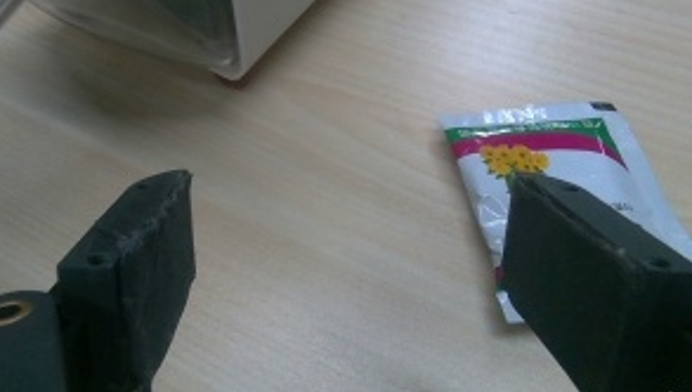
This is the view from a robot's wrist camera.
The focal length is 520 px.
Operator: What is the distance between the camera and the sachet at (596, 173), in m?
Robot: ~0.177 meters
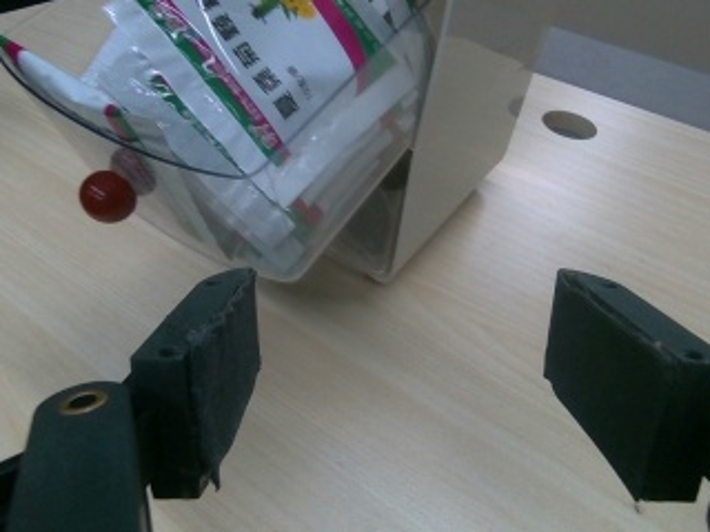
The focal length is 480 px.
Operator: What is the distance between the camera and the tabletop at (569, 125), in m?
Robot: ~0.432 meters
